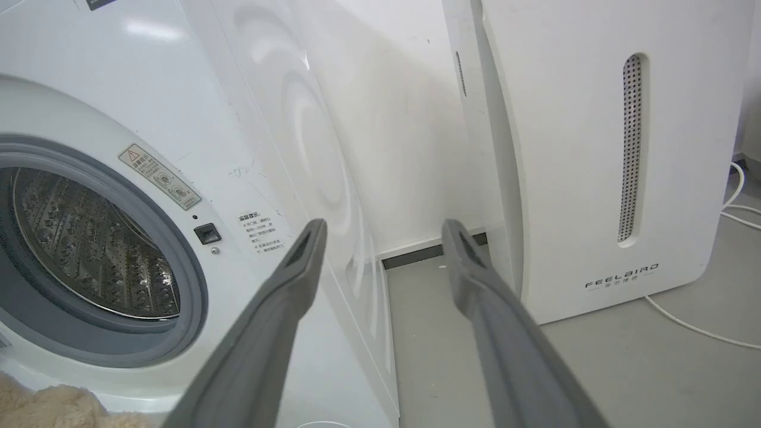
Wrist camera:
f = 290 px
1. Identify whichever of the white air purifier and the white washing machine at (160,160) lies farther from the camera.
the white air purifier
